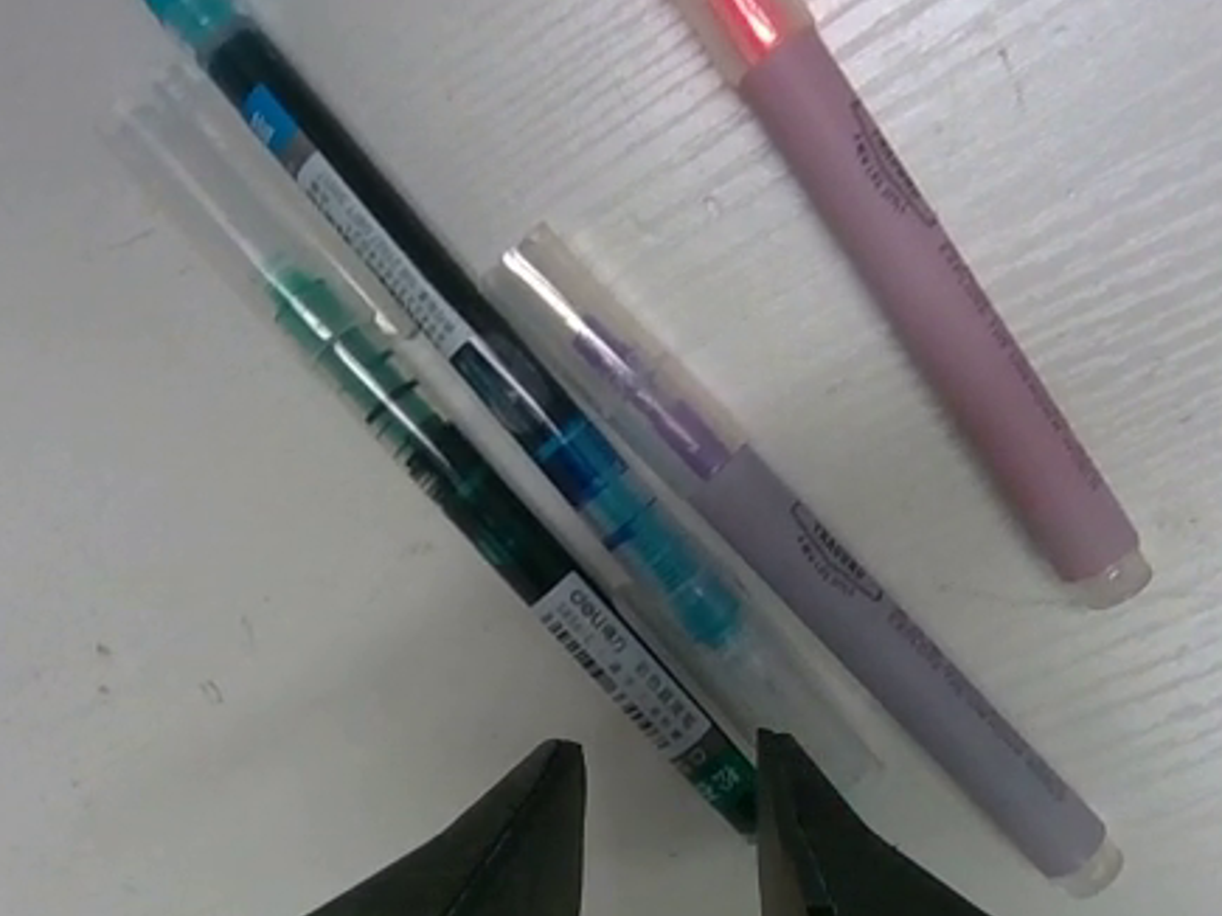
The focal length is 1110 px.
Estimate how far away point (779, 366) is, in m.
0.15
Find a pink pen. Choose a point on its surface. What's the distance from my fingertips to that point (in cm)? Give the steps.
Where the fingertips would meet: at (668, 761), depth ~ 14.9 cm
Pink pen: at (754, 26), depth ~ 13.0 cm
Ahead = object depth - fingertip depth = 13.0 - 14.9 = -1.9 cm
Right of the fingertips ~ 1.1 cm
Down from the fingertips ~ -8.9 cm
Total distance = sqrt(ahead**2 + right**2 + down**2) = sqrt((-1.9)**2 + 1.1**2 + (-8.9)**2) = 9.2 cm
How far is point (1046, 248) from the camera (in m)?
0.14
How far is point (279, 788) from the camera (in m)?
0.18
